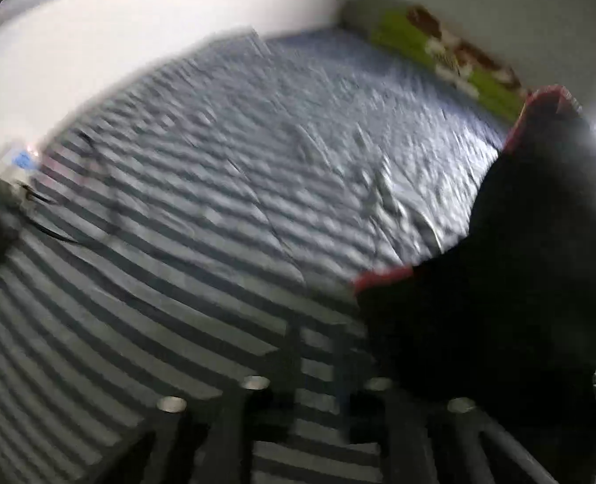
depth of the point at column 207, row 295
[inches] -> 7.6 inches
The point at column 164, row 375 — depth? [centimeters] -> 15.2 centimeters
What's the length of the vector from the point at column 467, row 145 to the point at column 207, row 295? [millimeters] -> 584 millimeters
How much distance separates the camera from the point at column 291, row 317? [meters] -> 0.198 meters
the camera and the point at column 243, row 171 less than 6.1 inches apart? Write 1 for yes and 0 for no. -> 0
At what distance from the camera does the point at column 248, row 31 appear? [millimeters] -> 552 millimeters
